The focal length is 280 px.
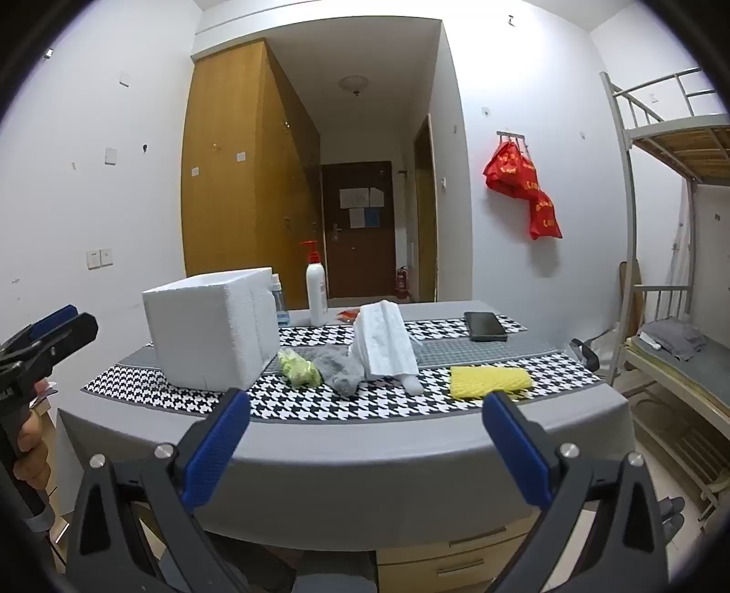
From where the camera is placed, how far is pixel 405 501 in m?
0.253

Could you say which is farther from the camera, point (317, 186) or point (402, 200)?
point (402, 200)

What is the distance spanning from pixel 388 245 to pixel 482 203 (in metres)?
2.729

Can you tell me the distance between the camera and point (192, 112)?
1341 millimetres

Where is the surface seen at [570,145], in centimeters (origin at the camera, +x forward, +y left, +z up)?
(127.9, -141.4, 113.7)

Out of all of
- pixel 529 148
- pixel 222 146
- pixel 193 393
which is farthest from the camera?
pixel 222 146

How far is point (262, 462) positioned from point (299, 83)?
3.074m

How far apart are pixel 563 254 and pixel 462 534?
1825 mm

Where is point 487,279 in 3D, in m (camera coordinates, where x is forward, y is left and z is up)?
(1.545, -0.722, 0.183)

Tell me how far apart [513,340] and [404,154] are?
380.6cm

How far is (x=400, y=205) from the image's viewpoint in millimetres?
3956

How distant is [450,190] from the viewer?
5.903 feet

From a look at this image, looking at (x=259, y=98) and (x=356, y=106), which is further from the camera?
(x=356, y=106)

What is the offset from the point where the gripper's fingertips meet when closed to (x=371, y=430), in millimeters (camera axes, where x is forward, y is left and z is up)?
(164, -5, -97)

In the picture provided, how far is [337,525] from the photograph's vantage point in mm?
260

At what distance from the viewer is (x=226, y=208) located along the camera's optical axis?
154.7 centimetres

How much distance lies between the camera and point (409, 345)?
16.17 inches

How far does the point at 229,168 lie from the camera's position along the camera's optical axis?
4.842 ft

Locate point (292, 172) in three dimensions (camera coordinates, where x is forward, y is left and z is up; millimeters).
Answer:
(2344, 687, 1303)

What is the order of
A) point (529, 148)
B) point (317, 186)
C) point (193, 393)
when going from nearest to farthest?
point (193, 393)
point (529, 148)
point (317, 186)

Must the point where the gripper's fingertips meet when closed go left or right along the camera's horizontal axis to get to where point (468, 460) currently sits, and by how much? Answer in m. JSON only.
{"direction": "right", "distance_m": 0.106}

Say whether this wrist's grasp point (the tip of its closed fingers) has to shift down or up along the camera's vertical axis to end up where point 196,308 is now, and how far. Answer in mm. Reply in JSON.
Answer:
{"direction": "up", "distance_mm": 40}

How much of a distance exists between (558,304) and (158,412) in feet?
6.770

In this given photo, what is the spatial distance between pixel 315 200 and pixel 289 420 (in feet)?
11.828

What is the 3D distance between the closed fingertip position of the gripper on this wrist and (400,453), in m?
0.168

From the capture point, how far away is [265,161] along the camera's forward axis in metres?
1.661

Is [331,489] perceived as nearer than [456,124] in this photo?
Yes
